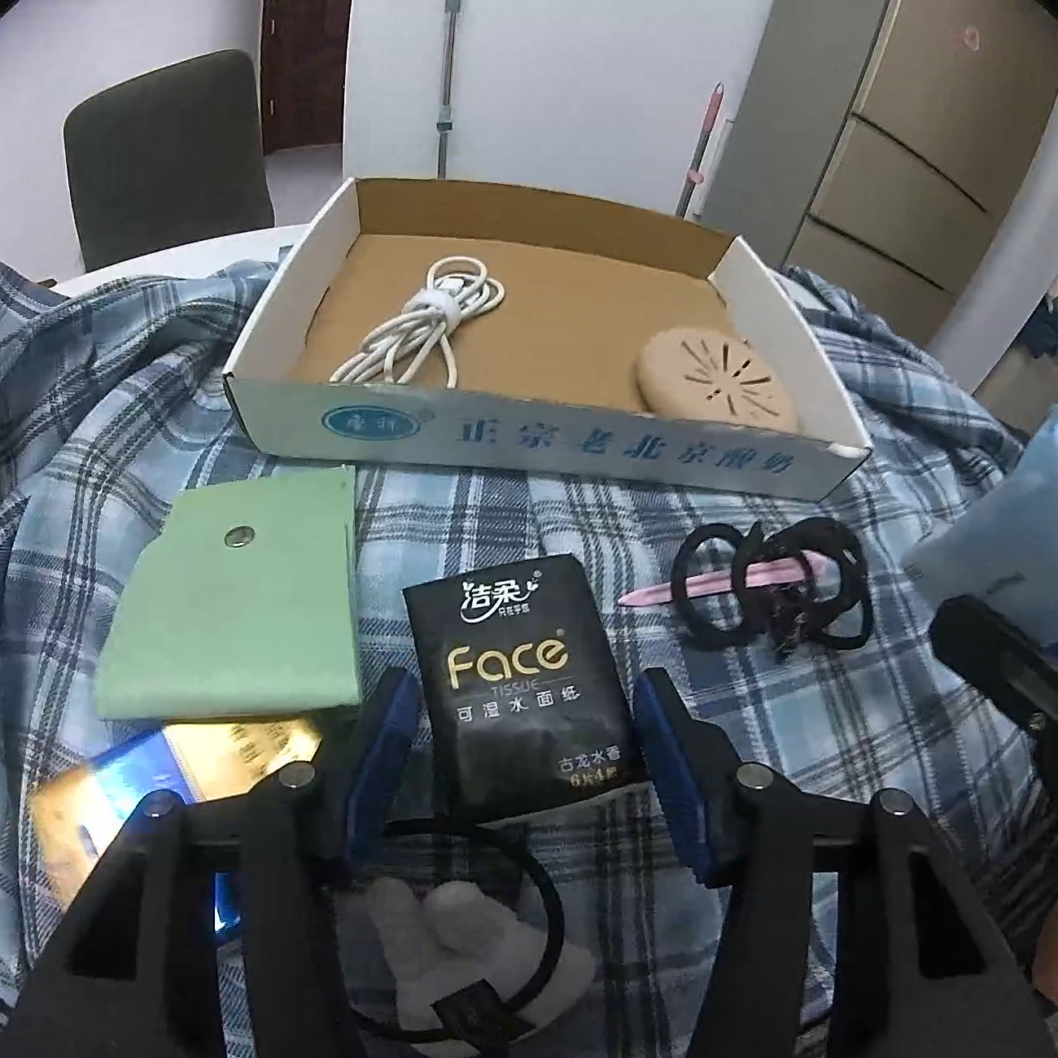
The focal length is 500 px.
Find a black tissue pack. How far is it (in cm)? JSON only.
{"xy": [523, 680], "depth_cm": 11.4}
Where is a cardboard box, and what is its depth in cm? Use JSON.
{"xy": [544, 444], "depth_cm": 16.3}
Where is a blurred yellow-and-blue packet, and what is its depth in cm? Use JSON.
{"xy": [133, 768], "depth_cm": 8.3}
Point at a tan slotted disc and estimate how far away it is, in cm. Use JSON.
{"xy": [719, 383], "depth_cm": 20.5}
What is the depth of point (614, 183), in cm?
103.5
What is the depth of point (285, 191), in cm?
208.0
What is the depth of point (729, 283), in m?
0.27
